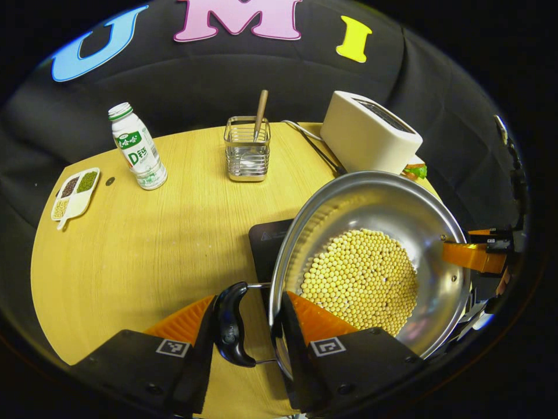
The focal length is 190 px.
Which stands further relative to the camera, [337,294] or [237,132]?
[237,132]

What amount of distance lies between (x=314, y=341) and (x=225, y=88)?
62.5 centimetres

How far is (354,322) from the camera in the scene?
159 millimetres

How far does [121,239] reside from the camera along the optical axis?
238 mm

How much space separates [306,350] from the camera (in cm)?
6.4

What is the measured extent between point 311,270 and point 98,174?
51.3cm

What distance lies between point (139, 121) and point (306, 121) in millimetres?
526

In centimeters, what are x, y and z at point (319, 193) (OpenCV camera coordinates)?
(3.7, -1.6, 16.5)

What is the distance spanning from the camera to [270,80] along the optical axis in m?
0.432

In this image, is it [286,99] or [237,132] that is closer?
[237,132]

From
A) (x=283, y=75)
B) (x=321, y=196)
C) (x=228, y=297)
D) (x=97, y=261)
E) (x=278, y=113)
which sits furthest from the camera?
(x=278, y=113)

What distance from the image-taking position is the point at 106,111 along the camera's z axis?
11.43 inches

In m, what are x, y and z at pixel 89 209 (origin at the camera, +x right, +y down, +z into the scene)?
(-0.416, -0.004, 0.253)

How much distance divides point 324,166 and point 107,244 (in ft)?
1.583

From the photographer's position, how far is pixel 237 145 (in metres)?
0.278

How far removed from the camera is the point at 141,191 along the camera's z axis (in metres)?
0.304

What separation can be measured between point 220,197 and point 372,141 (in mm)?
308

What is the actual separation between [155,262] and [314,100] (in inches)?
25.62

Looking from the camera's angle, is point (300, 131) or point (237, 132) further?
point (300, 131)

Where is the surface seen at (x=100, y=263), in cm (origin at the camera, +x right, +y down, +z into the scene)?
(-30.9, 11.1, 20.0)

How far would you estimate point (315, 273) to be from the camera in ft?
0.629

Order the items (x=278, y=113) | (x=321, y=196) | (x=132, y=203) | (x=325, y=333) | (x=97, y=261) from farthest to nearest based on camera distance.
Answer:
(x=278, y=113) > (x=132, y=203) > (x=97, y=261) > (x=321, y=196) > (x=325, y=333)

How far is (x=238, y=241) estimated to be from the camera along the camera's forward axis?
0.898 feet
